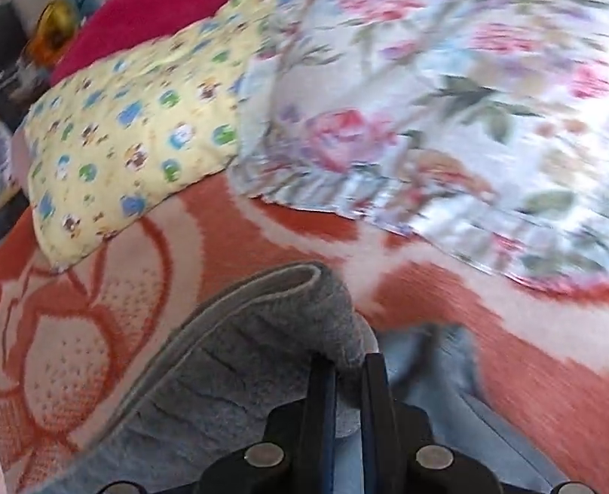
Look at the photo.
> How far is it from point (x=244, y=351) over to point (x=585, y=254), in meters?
0.279 meters
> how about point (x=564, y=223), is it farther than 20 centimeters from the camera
yep
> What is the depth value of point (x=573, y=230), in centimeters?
31.3 centimeters
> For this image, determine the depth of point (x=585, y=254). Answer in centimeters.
29.8 centimeters
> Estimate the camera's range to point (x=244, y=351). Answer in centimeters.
13.2 centimeters
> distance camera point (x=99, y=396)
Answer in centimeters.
41.8 centimeters
